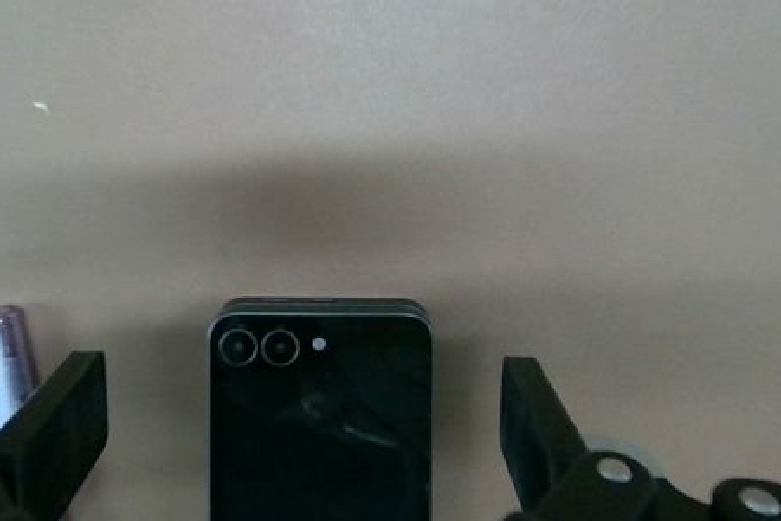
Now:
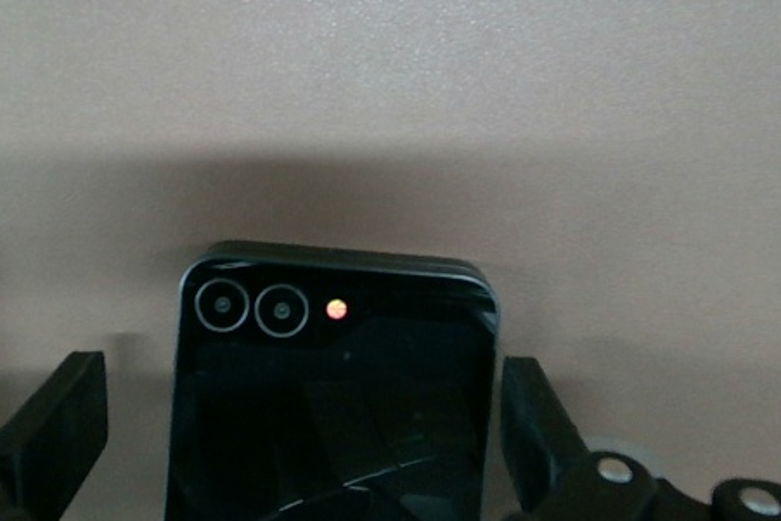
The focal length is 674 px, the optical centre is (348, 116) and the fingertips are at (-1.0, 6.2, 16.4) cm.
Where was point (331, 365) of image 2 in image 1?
[319, 383]
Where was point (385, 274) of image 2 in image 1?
[350, 316]
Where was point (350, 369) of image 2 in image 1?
[332, 385]
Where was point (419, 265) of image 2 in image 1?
[374, 307]
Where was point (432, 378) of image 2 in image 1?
[390, 388]
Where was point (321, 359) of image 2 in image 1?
[311, 379]
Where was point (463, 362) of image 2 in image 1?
[411, 380]
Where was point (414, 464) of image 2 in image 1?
[384, 467]
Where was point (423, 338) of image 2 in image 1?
[381, 360]
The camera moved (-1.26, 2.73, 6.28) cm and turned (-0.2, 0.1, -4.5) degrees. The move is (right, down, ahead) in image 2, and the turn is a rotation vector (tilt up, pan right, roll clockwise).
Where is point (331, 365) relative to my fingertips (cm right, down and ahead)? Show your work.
Same point in image 1: (319, 383)
Lens distortion: small
With the camera's turn undone = (319, 383) rotated by (0.2, -0.1, 4.5) degrees = (297, 377)
Disparity in x = 297 − 331 = -34 px
Pixels from centre = 297 − 348 = -51 px
Depth = (focal length × move right − pixels from centre × move ahead) ÷ disparity = (674 × (-1.26) − (-51) × 6.28) ÷ (-34) = (-849.24 − (-320.28)) ÷ (-34) = -528.96 ÷ (-34) = 15.6 cm
Right of the camera = (x − centre x) × depth ÷ focal length = (331 − 348) × 15.6 ÷ 674 = -0.4 cm
Down from the camera = (y − centre y) × depth ÷ focal length = (365 − 116) × 15.6 ÷ 674 = 5.8 cm
From the fingertips = (right, down, depth) − fingertips = (-0.4, 5.8, 15.6) − (-1.0, 6.2, 16.4) = (0.6, -0.4, -0.8) cm
Is that point where the fingertips would close? yes
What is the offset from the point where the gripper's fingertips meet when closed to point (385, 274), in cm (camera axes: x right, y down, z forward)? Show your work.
Same point in image 1: (350, 316)
Lens distortion: small
With the camera's turn undone = (350, 316) rotated by (0.2, -0.1, 4.5) degrees = (333, 313)
Disparity in x = 333 − 385 = -52 px
Pixels from centre = 333 − 348 = -15 px
Depth = (focal length × move right − pixels from centre × move ahead) ÷ disparity = (674 × (-1.26) − (-15) × 6.28) ÷ (-52) = (-849.24 − (-94.2)) ÷ (-52) = -755.04 ÷ (-52) = 14.5 cm
Right of the camera = (x − centre x) × depth ÷ focal length = (385 − 348) × 14.5 ÷ 674 = 0.8 cm
Down from the camera = (y − centre y) × depth ÷ focal length = (274 − 116) × 14.5 ÷ 674 = 3.4 cm
From the fingertips = (right, down, depth) − fingertips = (0.8, 3.4, 14.5) − (-1.0, 6.2, 16.4) = (1.8, -2.8, -1.9) cm
Is that point where the fingertips would close? no
